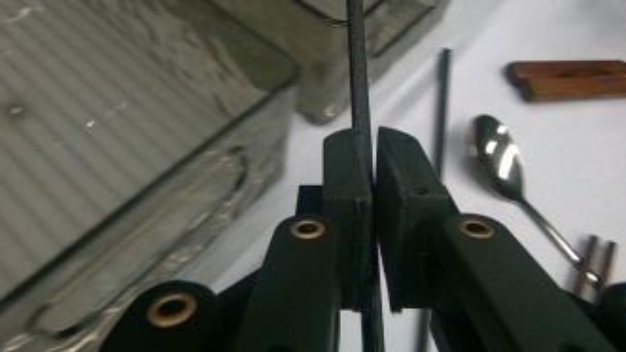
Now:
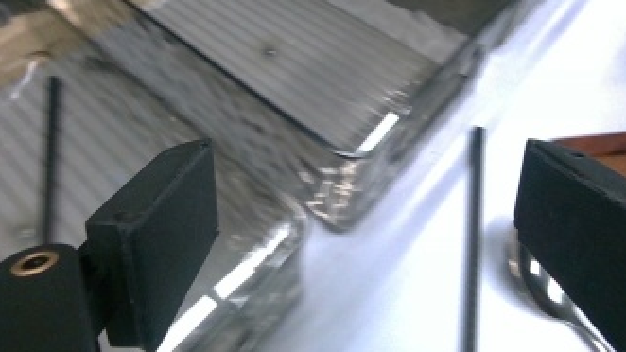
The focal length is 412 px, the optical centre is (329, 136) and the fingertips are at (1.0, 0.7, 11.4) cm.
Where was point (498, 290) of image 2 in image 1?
[459, 177]
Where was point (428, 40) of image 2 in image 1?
out of view
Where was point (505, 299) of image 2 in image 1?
[465, 184]
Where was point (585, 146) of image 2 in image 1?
[537, 69]
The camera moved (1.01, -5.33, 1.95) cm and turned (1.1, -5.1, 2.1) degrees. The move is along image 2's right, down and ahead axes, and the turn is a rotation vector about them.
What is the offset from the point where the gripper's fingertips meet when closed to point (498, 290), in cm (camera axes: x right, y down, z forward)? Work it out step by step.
Same point in image 1: (459, 177)
Lens distortion: small
Corrected for the turn = (459, 177) rotated by (-1.1, 5.1, -2.1) degrees = (503, 181)
Shift in y = 181 - 290 = -109 px
Pixels from centre = 181 - 136 = 45 px
Depth = (focal length * move down - pixels from centre * move ahead) / shift = (412 * (-5.33) - 45 * 1.95) / (-109) = (-2195.96 - 87.75) / (-109) = -2283.71 / (-109) = 21.0 cm
Right of the camera = (x - centre x) * depth / focal length = (498 - 329) * 21.0 / 412 = 8.6 cm
Down from the camera = (y - centre y) * depth / focal length = (290 - 136) * 21.0 / 412 = 7.8 cm
Offset = (right, down, depth) - fingertips = (8.6, 7.8, 21.0) - (1.0, 0.7, 11.4) = (7.6, 7.1, 9.6) cm
Would the fingertips close on that exact spot? no
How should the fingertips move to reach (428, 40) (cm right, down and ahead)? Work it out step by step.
Same point in image 1: out of view, so can't triangulate
Depth ~ 29.1 cm
Right of the camera = (x - centre x) * depth / focal length = (428 - 329) * 29.1 / 412 = 7.0 cm
Down from the camera = (y - centre y) * depth / focal length = (40 - 136) * 29.1 / 412 = -6.8 cm
Offset = (right, down, depth) - fingertips = (7.0, -6.8, 29.1) - (1.0, 0.7, 11.4) = (6.0, -7.5, 17.7) cm
Would the fingertips close on that exact spot? no
